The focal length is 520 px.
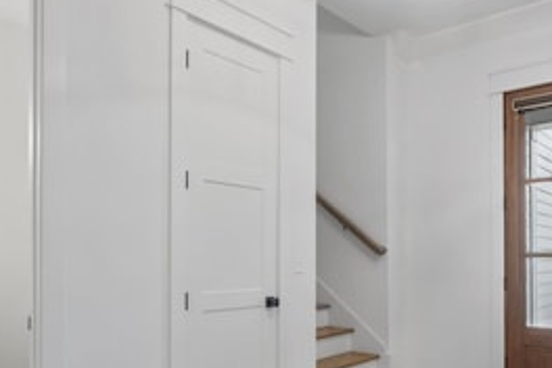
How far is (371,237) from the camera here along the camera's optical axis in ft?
14.3

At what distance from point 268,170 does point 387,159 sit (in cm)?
153

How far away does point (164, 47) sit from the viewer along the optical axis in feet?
8.91

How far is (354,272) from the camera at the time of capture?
14.5ft

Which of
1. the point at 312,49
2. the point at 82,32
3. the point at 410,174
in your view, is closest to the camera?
the point at 82,32

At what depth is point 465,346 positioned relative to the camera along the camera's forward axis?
4044mm

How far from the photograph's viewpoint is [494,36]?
4.23 m

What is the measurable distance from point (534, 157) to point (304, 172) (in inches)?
72.0

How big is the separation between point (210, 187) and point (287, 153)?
0.68m

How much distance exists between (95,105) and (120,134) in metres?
0.16

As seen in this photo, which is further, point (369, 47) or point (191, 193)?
point (369, 47)

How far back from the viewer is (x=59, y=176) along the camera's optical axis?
2213 millimetres

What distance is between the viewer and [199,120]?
9.38 feet

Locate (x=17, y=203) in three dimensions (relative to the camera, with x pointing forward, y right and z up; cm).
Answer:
(415, -201, -19)

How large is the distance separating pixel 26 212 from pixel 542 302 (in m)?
4.05

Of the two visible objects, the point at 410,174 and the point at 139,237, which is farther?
the point at 410,174

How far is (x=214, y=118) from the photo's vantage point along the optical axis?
9.66ft

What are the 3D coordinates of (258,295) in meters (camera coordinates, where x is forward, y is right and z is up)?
(3.07, -0.10, -0.69)

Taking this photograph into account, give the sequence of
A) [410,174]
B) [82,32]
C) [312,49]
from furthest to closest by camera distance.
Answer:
[410,174] > [312,49] > [82,32]

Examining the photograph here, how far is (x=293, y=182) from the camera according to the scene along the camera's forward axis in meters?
3.41

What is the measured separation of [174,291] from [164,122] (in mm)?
840

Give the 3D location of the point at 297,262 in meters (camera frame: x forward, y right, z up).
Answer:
(3.37, 0.15, -0.53)

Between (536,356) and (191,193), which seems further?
(536,356)
